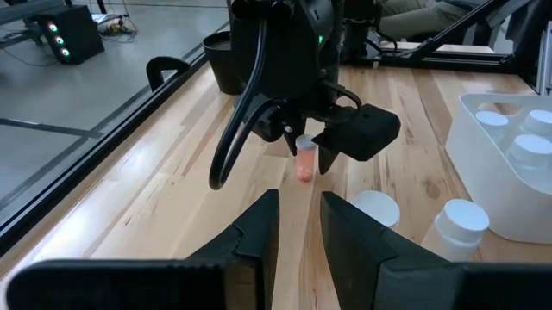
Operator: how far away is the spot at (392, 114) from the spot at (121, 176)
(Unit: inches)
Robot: 14.2
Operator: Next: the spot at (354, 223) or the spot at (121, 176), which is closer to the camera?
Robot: spot at (354, 223)
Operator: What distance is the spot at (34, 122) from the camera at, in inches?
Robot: 81.6
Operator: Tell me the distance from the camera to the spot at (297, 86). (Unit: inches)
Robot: 7.6
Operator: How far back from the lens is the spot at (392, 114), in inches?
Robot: 10.2
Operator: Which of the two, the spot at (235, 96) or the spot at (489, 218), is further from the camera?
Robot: spot at (235, 96)
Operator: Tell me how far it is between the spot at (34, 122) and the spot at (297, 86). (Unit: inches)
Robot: 104.0
